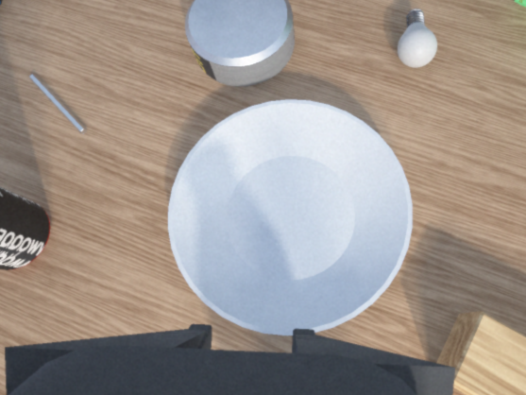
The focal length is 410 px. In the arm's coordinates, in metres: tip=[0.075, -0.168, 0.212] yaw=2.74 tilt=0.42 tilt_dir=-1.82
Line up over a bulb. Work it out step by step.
Bulb: pixel (416, 41)
Where the gripper would land: (284, 334)
Gap right in the picture ≈ 0.089 m
Gap up in the picture ≈ 0.214 m
Picture right, in the arm's axes = (cos(yaw), sin(yaw)) = (cos(2.74), sin(2.74)) = (-0.920, 0.391)
Picture up, in the arm's axes = (-sin(yaw), cos(yaw)) = (-0.391, -0.920)
Move = gap right · picture right + gap up · picture up = 0.089 · (-0.920, 0.391) + 0.214 · (-0.391, -0.920) = (-0.166, -0.162) m
Goal = tip + move = (0.075, -0.168) + (-0.166, -0.162) = (-0.091, -0.330) m
Distance to move = √((-0.166)² + (-0.162)²) = 0.232 m
Lined up before the move (within 0.02 m)? 0.232 ≥ 0.02, so no
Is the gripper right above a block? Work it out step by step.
Block: pixel (517, 374)
Where the gripper would land: (284, 334)
Gap right in the picture ≈ 0.129 m
Gap up in the picture ≈ -0.015 m
Picture right, in the arm's axes = (cos(yaw), sin(yaw)) = (cos(2.74), sin(2.74)) = (-0.920, 0.391)
Picture up, in the arm's axes = (-sin(yaw), cos(yaw)) = (-0.391, -0.920)
Move = gap right · picture right + gap up · picture up = 0.129 · (-0.920, 0.391) + (-0.015) · (-0.391, -0.920) = (-0.113, 0.064) m
Goal = tip + move = (0.075, -0.168) + (-0.113, 0.064) = (-0.038, -0.104) m
Distance to move = √((-0.113)² + 0.064²) = 0.130 m
Lined up (within 0.02 m)? 0.130 ≥ 0.02, so no
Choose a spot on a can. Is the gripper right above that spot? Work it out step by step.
Can: pixel (241, 31)
Where the gripper would land: (284, 334)
Gap right in the picture ≈ -0.043 m
Gap up in the picture ≈ 0.217 m
Picture right, in the arm's axes = (cos(yaw), sin(yaw)) = (cos(2.74), sin(2.74)) = (-0.920, 0.391)
Picture up, in the arm's axes = (-sin(yaw), cos(yaw)) = (-0.391, -0.920)
Move = gap right · picture right + gap up · picture up = -0.043 · (-0.920, 0.391) + 0.217 · (-0.391, -0.920) = (-0.045, -0.216) m
Goal = tip + move = (0.075, -0.168) + (-0.045, -0.216) = (0.030, -0.384) m
Distance to move = √((-0.045)² + (-0.216)²) = 0.221 m
Lined up (within 0.02 m)? 0.221 ≥ 0.02, so no
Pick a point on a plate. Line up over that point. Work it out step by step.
Plate: pixel (290, 216)
Where the gripper would land: (284, 334)
Gap right in the picture ≈ -0.002 m
Gap up in the picture ≈ 0.081 m
Picture right, in the arm's axes = (cos(yaw), sin(yaw)) = (cos(2.74), sin(2.74)) = (-0.920, 0.391)
Picture up, in the arm's axes = (-sin(yaw), cos(yaw)) = (-0.391, -0.920)
Move = gap right · picture right + gap up · picture up = -0.002 · (-0.920, 0.391) + 0.081 · (-0.391, -0.920) = (-0.030, -0.075) m
Goal = tip + move = (0.075, -0.168) + (-0.030, -0.075) = (0.045, -0.243) m
Distance to move = √((-0.030)² + (-0.075)²) = 0.081 m
Lined up before the move (within 0.02 m)? 0.081 ≥ 0.02, so no
